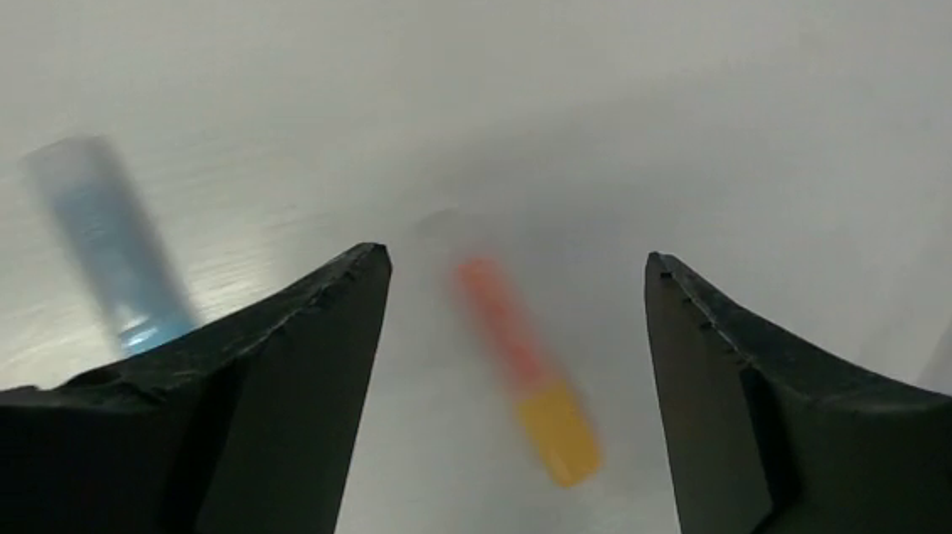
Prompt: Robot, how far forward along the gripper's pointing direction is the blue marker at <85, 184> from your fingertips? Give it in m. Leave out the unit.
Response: 0.070

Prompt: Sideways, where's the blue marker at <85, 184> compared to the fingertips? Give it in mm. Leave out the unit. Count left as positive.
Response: 161

